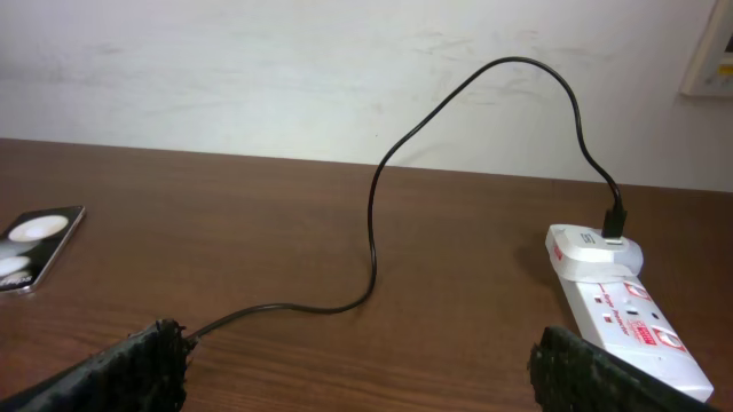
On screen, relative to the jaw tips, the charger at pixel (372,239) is higher.
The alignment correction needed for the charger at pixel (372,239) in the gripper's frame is 0.9 cm right and 14.4 cm down.
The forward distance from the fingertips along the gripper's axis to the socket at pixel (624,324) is 15.7 cm.
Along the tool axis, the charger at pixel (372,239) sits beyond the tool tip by 30.3 cm.
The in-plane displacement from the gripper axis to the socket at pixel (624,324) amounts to 20.7 cm right and 13.7 cm down.
